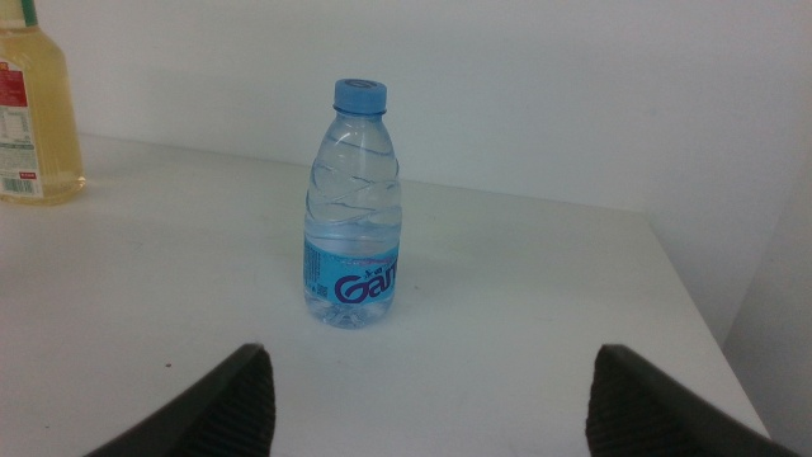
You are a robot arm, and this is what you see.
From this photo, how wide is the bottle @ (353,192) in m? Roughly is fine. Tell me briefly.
0.06 metres, roughly.
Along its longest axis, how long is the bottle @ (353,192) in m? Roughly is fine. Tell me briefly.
0.17 metres.
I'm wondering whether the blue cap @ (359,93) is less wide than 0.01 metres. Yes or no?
No.
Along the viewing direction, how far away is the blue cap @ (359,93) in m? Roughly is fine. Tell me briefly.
Close to 0.35 metres.
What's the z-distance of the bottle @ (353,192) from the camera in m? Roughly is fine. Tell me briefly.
0.36 metres or so.
